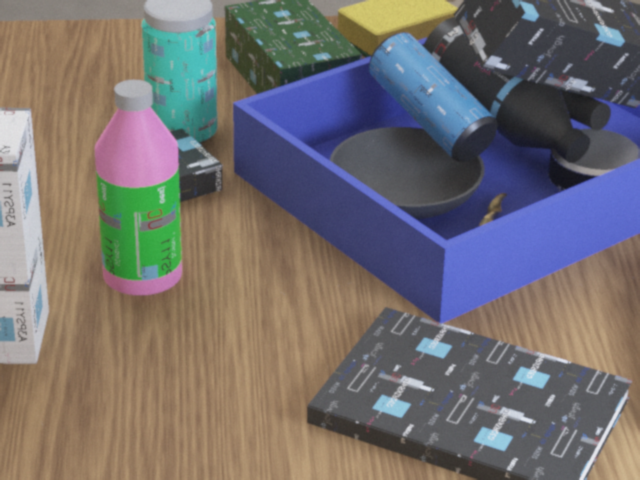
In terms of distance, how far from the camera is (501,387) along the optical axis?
1248 millimetres

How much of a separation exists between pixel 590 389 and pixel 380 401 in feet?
0.536

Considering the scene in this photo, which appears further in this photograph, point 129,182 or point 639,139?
point 639,139

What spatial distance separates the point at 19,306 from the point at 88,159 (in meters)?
0.326

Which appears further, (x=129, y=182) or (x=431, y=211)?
(x=431, y=211)

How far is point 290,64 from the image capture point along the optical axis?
159.9 cm

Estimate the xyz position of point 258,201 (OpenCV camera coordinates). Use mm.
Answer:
(-57, -36, 1499)

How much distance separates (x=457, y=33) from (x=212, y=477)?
0.567 m

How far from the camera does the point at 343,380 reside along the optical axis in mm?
1252

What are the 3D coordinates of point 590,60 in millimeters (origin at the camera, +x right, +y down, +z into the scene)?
(248, -165, 1490)

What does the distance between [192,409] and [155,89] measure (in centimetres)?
41.1

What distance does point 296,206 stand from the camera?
4.821 ft

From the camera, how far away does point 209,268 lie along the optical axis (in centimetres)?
140.7

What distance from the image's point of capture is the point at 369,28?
172.4cm

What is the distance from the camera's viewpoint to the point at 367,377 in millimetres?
1256

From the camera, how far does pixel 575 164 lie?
149.1cm
